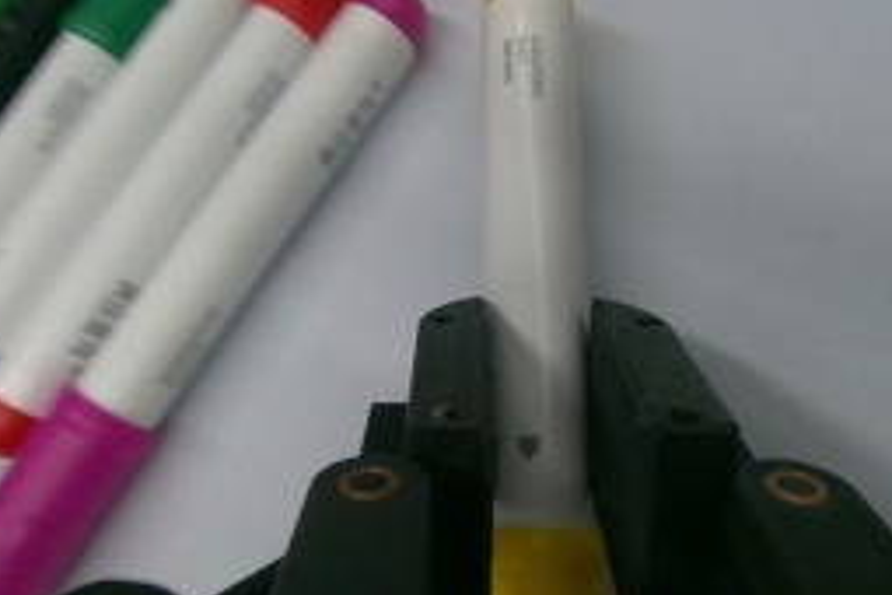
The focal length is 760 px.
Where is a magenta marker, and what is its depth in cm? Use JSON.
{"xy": [33, 526], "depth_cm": 11.5}
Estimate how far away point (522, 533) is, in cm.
9.0
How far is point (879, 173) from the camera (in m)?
0.12
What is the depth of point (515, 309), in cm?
9.7
